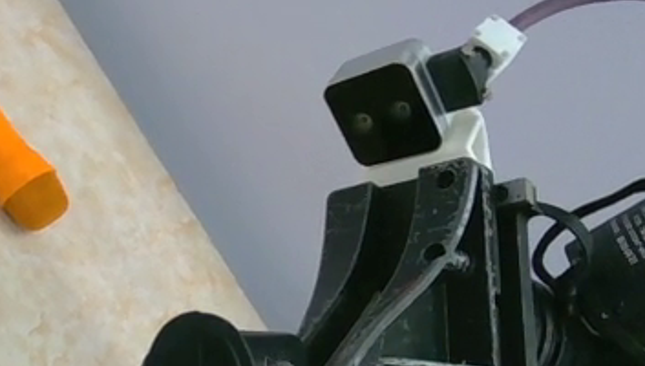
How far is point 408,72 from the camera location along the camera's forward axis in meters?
0.319

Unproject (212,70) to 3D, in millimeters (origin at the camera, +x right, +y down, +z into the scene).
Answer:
(-119, -118, 853)

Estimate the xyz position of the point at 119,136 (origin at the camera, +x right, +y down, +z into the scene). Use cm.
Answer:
(-20.3, -4.6, 78.0)

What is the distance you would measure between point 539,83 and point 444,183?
1.630ft

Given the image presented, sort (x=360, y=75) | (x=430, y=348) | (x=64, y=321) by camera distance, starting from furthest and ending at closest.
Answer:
(x=64, y=321), (x=360, y=75), (x=430, y=348)

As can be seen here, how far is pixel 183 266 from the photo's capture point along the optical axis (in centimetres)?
75.0

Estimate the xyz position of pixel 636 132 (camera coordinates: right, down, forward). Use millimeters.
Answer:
(275, -41, 749)

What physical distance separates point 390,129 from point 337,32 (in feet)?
1.622

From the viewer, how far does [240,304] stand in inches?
31.46

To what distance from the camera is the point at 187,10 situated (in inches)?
33.53

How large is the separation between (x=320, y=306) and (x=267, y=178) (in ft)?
1.914

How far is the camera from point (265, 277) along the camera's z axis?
2.797ft

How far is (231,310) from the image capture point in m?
0.778

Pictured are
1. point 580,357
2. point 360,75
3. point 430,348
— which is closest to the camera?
point 430,348

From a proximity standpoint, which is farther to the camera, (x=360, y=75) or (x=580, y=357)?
(x=580, y=357)

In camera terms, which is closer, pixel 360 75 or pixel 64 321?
pixel 360 75

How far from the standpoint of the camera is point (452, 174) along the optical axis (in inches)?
11.82

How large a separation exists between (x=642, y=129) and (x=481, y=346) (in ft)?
1.744

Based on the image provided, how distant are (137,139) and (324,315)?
0.575m

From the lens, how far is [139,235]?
71.7 centimetres

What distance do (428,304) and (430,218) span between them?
3.1cm

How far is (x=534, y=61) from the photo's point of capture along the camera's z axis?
765 millimetres
